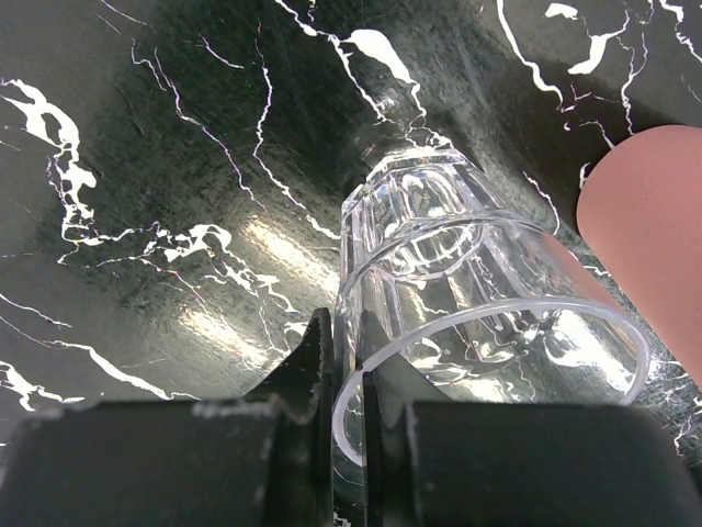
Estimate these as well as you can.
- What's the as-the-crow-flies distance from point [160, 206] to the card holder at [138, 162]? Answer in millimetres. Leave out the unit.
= Not visible
- Find a salmon cup. Give the pixel, then the depth in millimetres.
= [647, 243], 138 millimeters
- Less than 100 millimeters from the camera: is that where point [570, 227] is? (Y/N)
= N
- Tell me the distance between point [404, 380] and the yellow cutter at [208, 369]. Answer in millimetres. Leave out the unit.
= No yellow cutter in this image
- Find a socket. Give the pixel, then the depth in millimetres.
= Socket not found
